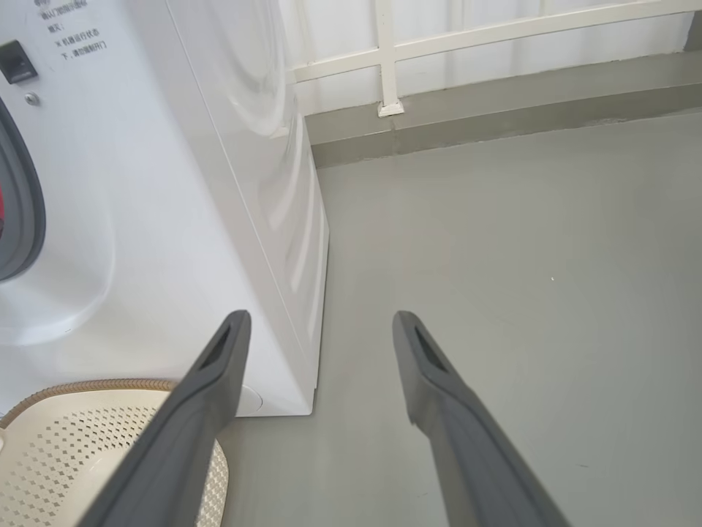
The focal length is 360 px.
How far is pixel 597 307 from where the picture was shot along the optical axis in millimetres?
572

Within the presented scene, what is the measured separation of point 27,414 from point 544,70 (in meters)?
1.481

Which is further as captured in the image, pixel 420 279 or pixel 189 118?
pixel 420 279

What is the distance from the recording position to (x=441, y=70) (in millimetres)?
1187

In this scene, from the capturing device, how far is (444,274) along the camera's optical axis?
0.680 metres

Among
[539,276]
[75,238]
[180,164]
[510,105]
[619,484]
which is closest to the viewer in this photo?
[180,164]

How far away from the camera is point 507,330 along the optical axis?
56.5cm

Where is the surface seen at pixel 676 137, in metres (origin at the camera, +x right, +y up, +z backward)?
(0.736, 0.284, -0.888)

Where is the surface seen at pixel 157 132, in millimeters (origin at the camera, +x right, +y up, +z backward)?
(-123, 83, -221)

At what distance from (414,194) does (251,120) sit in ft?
1.992

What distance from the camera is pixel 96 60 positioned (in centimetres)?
19.4

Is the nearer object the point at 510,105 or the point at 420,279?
the point at 420,279

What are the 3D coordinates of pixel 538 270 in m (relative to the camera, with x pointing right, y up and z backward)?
(0.319, -0.014, -0.651)

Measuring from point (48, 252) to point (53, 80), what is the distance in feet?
0.560

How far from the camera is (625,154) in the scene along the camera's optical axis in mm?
876

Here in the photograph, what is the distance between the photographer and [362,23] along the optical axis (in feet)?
3.521

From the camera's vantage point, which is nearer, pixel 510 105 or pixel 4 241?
pixel 4 241

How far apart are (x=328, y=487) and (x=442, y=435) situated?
16.74 inches

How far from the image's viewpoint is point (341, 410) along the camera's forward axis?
19.59 inches

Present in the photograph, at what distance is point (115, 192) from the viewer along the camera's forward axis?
24.8cm

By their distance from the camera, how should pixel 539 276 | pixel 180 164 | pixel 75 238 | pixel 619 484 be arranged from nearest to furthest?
pixel 180 164 < pixel 75 238 < pixel 619 484 < pixel 539 276

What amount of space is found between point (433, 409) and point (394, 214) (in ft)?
2.620

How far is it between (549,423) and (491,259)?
12.42 inches
